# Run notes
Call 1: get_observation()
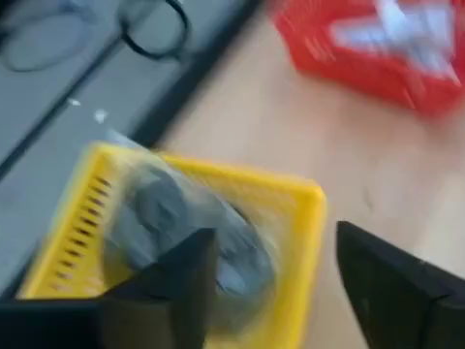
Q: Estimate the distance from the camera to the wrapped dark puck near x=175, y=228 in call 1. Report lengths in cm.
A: 18.7 cm
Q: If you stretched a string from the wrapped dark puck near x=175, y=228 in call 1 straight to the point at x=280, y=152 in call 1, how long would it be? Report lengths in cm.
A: 10.2 cm
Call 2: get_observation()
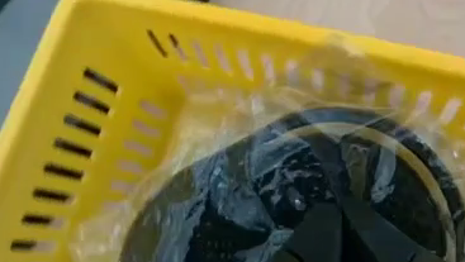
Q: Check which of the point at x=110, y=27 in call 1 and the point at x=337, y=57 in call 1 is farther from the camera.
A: the point at x=110, y=27 in call 1
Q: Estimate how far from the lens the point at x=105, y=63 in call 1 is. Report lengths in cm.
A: 139.7 cm
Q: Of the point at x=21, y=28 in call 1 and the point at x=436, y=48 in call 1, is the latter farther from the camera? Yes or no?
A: no
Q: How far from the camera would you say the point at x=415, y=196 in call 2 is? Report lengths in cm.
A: 9.5 cm
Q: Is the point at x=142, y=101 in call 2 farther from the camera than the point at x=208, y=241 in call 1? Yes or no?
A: yes
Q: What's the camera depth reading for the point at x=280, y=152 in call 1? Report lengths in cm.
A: 24.2 cm
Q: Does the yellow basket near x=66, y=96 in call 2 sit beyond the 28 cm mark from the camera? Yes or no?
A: no
